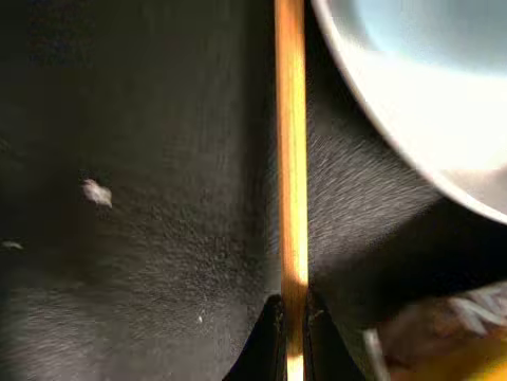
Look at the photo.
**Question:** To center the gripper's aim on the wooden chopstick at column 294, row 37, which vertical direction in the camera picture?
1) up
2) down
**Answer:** 1

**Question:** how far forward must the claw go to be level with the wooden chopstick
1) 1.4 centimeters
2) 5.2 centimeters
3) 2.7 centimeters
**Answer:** 3

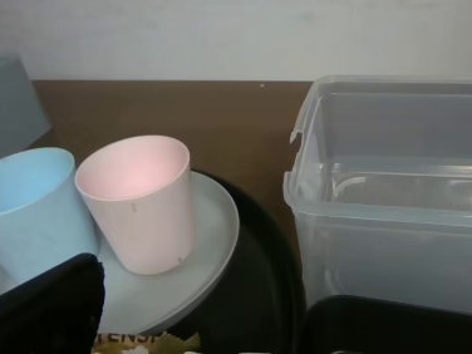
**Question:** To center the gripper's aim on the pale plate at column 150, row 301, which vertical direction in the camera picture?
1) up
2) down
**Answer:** 2

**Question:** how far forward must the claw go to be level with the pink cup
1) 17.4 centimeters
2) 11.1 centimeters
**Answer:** 1

